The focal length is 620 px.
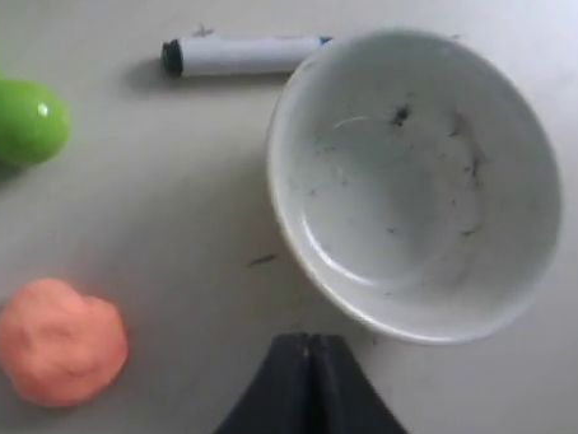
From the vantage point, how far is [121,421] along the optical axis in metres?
0.233

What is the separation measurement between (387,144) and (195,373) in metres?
0.130

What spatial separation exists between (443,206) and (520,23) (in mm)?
125

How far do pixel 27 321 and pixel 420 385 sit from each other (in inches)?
6.36

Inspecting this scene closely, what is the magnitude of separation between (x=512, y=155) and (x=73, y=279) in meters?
0.185

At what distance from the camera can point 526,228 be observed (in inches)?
10.16

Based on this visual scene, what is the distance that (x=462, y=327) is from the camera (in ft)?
0.758

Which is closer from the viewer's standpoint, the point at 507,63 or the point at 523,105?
the point at 523,105

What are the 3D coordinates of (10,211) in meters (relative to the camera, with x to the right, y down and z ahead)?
(-0.102, -0.002, 0.236)

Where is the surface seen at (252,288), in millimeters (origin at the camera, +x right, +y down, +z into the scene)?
(-15, 29, 259)

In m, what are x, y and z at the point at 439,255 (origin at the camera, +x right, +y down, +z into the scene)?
(0.067, 0.017, 0.278)

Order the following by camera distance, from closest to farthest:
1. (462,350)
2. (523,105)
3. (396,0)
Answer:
(523,105) → (462,350) → (396,0)

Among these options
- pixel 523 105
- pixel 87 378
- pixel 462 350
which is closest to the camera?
pixel 87 378

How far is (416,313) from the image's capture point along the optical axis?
24.5 centimetres

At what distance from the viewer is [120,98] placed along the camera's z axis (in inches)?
10.18

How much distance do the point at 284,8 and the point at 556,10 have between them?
16.2 centimetres

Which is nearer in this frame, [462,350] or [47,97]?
[47,97]

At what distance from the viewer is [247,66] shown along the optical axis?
0.271 m

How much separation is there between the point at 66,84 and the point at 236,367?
0.131 metres

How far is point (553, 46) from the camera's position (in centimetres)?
34.0

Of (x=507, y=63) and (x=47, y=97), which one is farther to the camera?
(x=507, y=63)

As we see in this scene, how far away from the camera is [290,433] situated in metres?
0.082

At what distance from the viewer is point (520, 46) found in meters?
0.333
